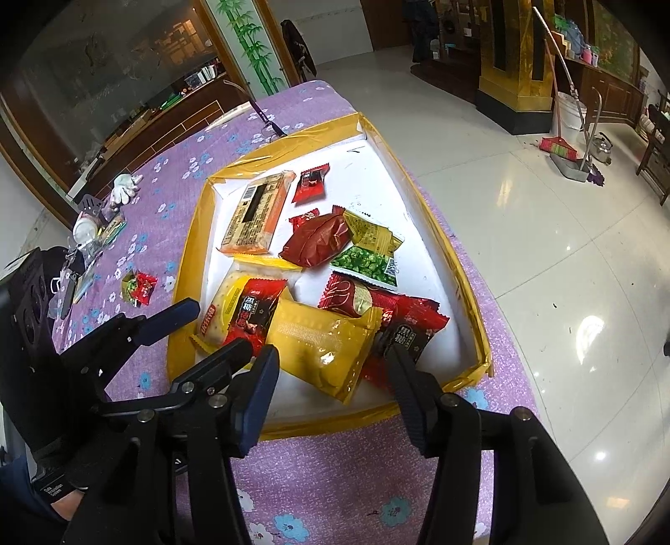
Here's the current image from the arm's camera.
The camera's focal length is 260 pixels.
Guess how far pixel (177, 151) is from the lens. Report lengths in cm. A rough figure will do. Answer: 53cm
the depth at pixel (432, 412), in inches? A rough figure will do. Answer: 3in
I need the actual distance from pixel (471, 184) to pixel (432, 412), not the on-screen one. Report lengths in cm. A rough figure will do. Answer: 147cm
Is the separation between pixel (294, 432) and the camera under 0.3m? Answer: yes
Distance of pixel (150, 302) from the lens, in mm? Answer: 283mm
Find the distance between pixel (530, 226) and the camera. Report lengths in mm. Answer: 997mm
